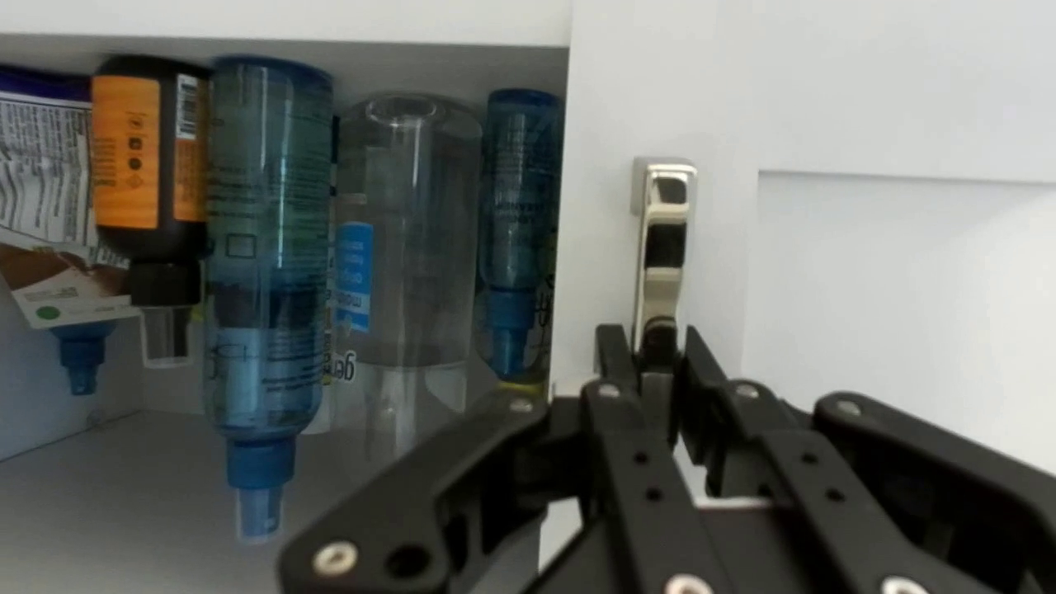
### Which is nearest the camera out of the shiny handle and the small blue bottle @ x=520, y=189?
the shiny handle

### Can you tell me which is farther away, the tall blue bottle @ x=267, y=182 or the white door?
the tall blue bottle

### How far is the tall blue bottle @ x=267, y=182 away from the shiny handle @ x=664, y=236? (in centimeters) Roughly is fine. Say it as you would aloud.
seventeen centimetres

